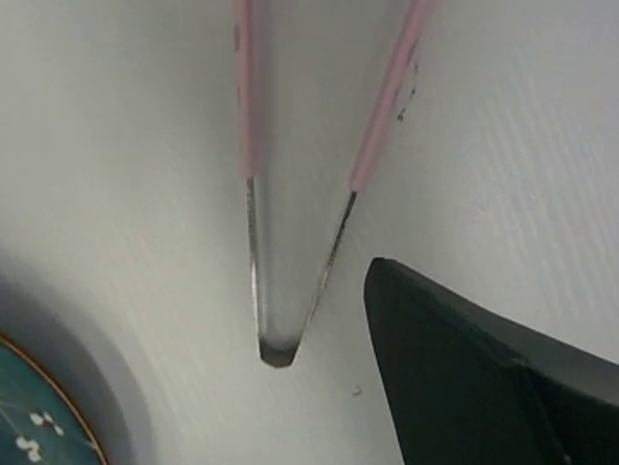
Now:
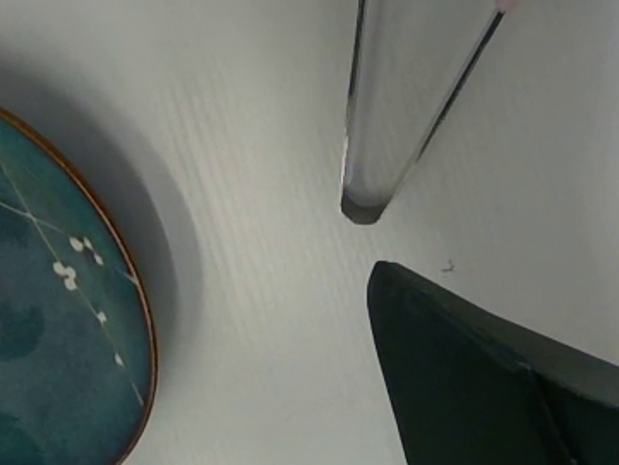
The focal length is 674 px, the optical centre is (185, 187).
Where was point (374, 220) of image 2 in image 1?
[289, 362]
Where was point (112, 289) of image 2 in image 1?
[73, 454]
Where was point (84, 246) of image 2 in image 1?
[44, 419]
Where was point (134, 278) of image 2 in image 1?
[92, 442]
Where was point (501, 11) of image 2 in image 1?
[355, 190]
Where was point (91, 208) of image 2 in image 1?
[48, 387]
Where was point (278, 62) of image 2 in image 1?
[191, 242]
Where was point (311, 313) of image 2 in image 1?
[251, 448]
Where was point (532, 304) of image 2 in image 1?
hidden
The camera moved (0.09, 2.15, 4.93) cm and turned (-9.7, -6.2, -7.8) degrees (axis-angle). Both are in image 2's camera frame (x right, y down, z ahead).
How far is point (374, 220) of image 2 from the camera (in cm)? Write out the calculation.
In image 1: (289, 362)
Lens distortion: small
Without the rotation = (289, 362) rotated by (9.7, 6.2, 7.8) degrees = (344, 264)
Disparity in y = 264 - 220 = 44 px
Pixels from centre = 264 - 187 = 77 px
Depth = (focal length * move down - pixels from centre * move ahead) / disparity = (674 * 2.15 - 77 * 4.93) / 44 = (1449.1 - 379.61) / 44 = 1069.49 / 44 = 24.3 cm
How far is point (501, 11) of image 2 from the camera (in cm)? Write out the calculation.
In image 1: (355, 190)
Lens distortion: small
Without the rotation = (355, 190) rotated by (9.7, 6.2, 7.8) degrees = (443, 103)
Disparity in y = 103 - 11 = 92 px
Pixels from centre = 103 - 187 = -84 px
Depth = (focal length * move down - pixels from centre * move ahead) / disparity = (674 * 2.15 - (-84) * 4.93) / 92 = (1449.1 - (-414.12)) / 92 = 1863.22 / 92 = 20.3 cm
